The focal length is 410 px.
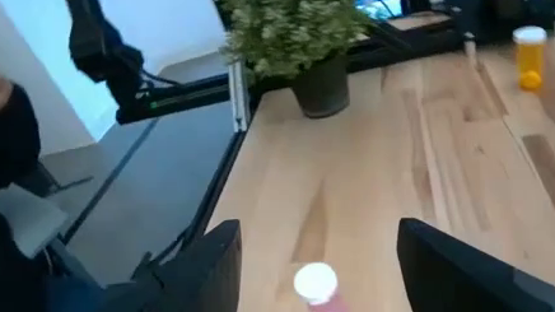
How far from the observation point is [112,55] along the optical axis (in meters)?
0.664

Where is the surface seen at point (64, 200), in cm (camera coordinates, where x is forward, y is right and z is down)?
(223.8, -115.0, 24.1)

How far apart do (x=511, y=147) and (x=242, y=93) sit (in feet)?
1.149

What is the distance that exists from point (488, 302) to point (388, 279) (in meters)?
0.260

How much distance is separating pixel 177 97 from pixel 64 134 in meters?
2.374

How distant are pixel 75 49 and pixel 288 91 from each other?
344 mm

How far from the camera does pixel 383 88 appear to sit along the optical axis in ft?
1.810

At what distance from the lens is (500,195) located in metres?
0.339

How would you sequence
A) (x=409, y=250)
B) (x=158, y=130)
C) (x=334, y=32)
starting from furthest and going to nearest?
(x=158, y=130) → (x=334, y=32) → (x=409, y=250)

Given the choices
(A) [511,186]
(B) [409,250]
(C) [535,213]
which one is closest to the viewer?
(B) [409,250]

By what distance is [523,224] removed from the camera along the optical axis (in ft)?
1.012

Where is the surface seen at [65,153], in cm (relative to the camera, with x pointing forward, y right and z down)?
(279.7, -142.5, -1.6)

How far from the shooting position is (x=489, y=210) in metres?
0.329

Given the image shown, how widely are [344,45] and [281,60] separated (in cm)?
6.9

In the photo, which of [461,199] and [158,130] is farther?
[158,130]

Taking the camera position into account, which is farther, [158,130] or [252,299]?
[158,130]

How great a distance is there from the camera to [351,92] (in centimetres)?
57.2

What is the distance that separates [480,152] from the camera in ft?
1.279

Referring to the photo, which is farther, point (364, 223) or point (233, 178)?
point (233, 178)

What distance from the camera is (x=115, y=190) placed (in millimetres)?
2147

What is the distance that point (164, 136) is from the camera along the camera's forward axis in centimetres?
248.8

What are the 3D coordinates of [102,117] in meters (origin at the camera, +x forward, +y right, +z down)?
(2.833, -1.190, -0.259)

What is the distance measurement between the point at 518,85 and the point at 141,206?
5.772 ft
